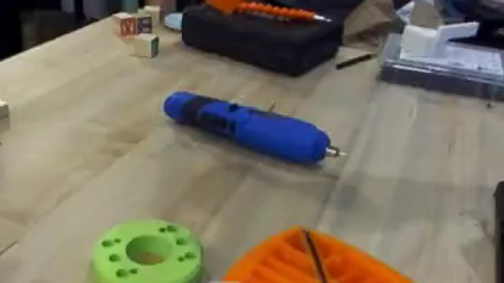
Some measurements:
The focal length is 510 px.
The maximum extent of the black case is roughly 26.2 cm.
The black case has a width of 7.6 cm.
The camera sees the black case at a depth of 76.8 cm.
